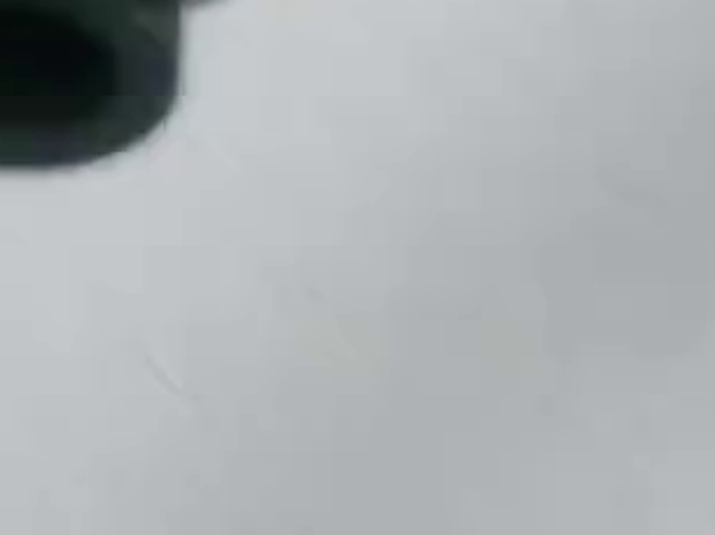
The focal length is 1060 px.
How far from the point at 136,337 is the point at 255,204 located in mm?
48

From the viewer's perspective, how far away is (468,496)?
256 millimetres

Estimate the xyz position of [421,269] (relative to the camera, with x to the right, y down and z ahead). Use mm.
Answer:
(16, 0, 279)

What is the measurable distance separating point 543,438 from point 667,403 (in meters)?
0.03

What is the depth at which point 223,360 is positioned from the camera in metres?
0.27

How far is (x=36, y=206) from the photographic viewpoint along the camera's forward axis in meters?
0.29

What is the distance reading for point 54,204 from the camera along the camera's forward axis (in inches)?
11.33

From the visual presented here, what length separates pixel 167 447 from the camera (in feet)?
0.84

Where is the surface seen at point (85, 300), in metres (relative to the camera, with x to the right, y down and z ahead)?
(-0.071, 0.009, 0.275)

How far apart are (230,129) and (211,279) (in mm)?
43

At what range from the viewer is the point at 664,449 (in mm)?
262

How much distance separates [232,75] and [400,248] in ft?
0.22

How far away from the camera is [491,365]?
0.885 feet

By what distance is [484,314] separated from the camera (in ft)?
0.90

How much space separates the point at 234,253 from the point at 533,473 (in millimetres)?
91

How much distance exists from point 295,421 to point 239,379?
0.057 feet

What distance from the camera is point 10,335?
270 millimetres

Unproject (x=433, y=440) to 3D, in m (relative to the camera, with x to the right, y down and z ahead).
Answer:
(0.018, 0.041, 0.262)
